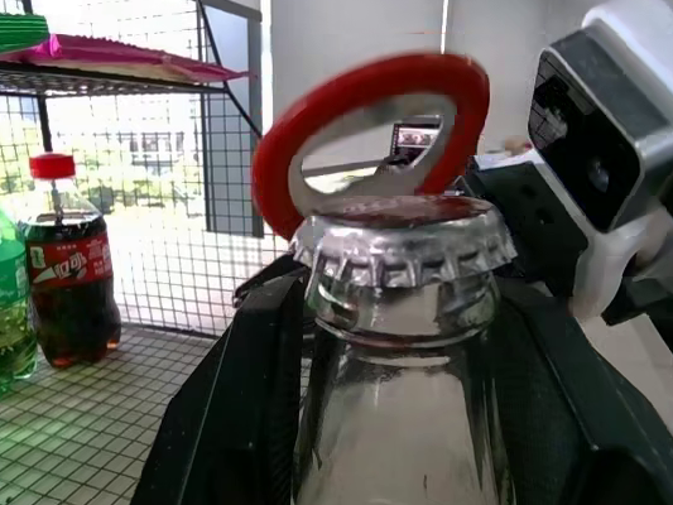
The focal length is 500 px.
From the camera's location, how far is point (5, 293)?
320mm

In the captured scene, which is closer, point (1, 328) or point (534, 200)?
point (534, 200)

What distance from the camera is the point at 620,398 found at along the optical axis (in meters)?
0.063

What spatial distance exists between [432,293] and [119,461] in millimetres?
271

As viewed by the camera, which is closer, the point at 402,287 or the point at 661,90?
the point at 402,287

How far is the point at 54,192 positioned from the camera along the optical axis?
35.7cm

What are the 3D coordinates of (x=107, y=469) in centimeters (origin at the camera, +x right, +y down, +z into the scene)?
(-12.6, 11.9, 27.3)

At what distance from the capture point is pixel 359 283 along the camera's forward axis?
0.074 m

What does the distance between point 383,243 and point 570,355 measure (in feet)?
0.101

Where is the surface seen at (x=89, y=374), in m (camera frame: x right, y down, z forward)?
(-0.183, 0.091, 0.370)

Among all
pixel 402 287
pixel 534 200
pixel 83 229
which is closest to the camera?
pixel 402 287

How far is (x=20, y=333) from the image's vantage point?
34.1 centimetres

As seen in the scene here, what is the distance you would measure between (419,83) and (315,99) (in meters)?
0.020

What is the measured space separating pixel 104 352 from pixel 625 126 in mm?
392

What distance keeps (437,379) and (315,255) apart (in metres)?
0.027

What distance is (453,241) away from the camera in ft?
0.237

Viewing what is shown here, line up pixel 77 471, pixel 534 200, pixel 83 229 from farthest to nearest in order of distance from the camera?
pixel 83 229
pixel 77 471
pixel 534 200

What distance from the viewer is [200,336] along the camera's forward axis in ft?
1.416

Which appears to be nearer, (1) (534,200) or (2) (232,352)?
(2) (232,352)

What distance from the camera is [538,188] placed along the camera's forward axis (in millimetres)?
159

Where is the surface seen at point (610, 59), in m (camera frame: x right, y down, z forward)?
(0.065, -0.046, 0.117)

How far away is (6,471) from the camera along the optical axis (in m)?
0.270

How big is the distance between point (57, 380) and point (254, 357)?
35.3 cm
